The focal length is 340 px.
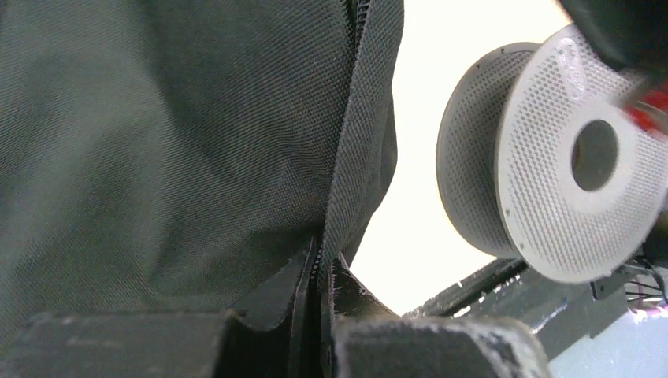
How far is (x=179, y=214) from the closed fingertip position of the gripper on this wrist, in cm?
8.3

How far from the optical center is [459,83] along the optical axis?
0.28m

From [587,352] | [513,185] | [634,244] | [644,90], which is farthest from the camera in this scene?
[587,352]

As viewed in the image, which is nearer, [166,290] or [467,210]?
[166,290]

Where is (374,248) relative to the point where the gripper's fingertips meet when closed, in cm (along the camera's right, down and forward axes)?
(3.7, 2.2, 12.6)

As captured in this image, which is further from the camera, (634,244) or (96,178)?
(634,244)

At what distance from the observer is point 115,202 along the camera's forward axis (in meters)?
0.17

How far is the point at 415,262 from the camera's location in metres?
0.29

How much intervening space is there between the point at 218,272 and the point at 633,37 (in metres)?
0.19

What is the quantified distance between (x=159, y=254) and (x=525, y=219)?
0.771 ft

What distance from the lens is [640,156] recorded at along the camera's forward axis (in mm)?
279

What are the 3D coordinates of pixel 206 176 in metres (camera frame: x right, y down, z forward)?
(-0.069, -0.007, 0.179)

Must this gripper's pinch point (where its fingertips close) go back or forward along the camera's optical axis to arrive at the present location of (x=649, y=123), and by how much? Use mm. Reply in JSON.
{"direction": "back", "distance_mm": 81}

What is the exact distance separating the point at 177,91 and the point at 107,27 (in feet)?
0.13

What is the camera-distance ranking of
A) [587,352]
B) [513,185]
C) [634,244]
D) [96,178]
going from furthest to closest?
[587,352], [634,244], [513,185], [96,178]

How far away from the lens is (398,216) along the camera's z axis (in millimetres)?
280

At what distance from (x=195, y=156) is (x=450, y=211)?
20.9 cm

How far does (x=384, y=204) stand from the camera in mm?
274

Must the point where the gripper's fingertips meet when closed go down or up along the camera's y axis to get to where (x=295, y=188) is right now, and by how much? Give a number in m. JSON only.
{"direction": "up", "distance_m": 0.025}

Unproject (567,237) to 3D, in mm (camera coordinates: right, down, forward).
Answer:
(175, 36, 257)

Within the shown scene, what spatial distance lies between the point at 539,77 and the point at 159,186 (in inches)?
9.69

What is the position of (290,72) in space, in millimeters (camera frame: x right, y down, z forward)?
(-22, -55, 159)

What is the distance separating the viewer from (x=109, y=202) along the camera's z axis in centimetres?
17.2

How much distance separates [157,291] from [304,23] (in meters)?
0.15

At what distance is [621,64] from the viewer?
0.239 feet

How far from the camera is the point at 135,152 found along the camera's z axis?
172 mm

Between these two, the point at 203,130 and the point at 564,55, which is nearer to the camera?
the point at 203,130
